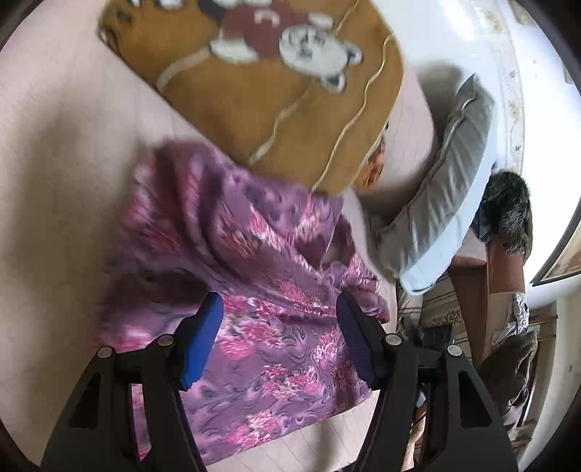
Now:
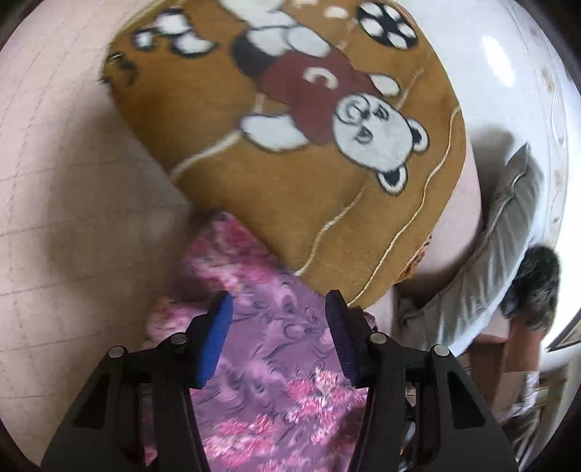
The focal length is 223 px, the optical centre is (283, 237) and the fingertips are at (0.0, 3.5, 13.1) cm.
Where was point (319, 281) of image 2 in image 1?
[282, 159]
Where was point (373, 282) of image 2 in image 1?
[332, 165]
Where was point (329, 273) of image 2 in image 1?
[290, 151]
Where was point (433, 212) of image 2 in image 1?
[379, 115]
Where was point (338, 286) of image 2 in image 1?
[300, 166]
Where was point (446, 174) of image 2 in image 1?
[384, 84]
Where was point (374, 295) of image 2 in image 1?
[337, 181]
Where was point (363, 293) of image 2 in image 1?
[325, 176]
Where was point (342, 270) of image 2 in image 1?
[302, 149]
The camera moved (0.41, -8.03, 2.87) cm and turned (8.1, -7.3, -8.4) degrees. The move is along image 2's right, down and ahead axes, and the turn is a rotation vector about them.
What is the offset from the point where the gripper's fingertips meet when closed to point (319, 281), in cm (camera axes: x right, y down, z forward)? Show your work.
Match in image 1: (282, 159)
Lens distortion: small
Without the rotation = (282, 159) rotated by (-8.1, 7.3, 8.4) degrees = (319, 195)
Disparity in y = 195 - 281 = -86 px
Pixels from centre = 195 - 237 = -42 px
Depth = (focal length * move down - pixels from centre * move ahead) / disparity = (223 * (-8.03) - (-42) * 2.87) / (-86) = (-1790.69 - (-120.54)) / (-86) = -1670.15 / (-86) = 19.4 cm
Right of the camera = (x - centre x) * depth / focal length = (319 - 283) * 19.4 / 223 = 3.1 cm
Down from the camera = (y - centre y) * depth / focal length = (281 - 237) * 19.4 / 223 = 3.8 cm
From the fingertips = (right, down, depth) - fingertips = (3.1, 3.8, 19.4) - (0.0, 3.5, 13.1) = (3.1, 0.3, 6.3) cm
Between the fingers? no
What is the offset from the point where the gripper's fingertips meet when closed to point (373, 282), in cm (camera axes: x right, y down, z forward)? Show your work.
Match in image 1: (332, 165)
Lens distortion: too large to triangulate
Estimated depth ≈ 20.8 cm
Right of the camera ≈ 9.0 cm
Down from the camera ≈ 4.5 cm
From the fingertips = (right, down, depth) - fingertips = (9.0, 4.5, 20.8) - (0.0, 3.5, 13.1) = (9.0, 1.0, 7.7) cm
Between the fingers? no
